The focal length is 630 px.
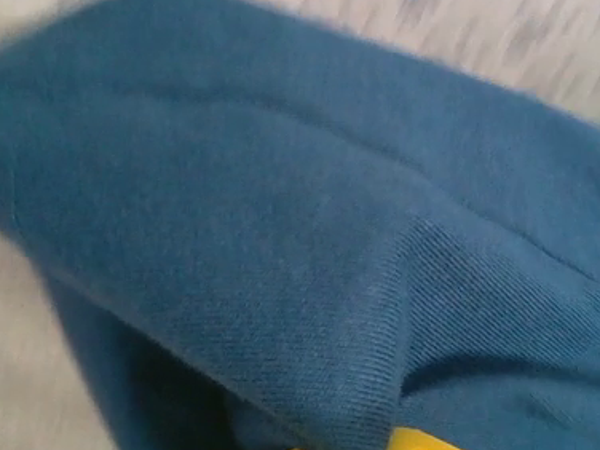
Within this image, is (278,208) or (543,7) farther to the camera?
(543,7)

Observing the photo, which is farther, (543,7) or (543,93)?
(543,93)

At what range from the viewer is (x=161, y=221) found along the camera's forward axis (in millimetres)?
91

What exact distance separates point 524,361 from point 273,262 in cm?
4.9

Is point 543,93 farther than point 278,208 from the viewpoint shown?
Yes

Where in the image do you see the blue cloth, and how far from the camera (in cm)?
(485, 280), 9.7 cm

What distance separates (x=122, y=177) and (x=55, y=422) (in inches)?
10.45

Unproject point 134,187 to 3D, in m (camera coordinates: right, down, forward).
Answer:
(-0.024, -0.005, 0.095)

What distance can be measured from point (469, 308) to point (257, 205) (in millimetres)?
37

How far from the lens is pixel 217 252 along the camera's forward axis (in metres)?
0.09

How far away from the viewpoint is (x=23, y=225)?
0.322ft

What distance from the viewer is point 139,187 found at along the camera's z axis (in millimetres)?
95

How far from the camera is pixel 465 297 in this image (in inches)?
3.78

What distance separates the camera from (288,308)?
0.08 metres

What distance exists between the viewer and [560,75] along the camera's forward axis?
589 millimetres

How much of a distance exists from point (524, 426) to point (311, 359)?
0.180ft

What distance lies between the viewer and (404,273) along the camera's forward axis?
0.295 ft

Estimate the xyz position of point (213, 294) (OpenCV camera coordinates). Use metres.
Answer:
(-0.011, 0.009, 0.083)
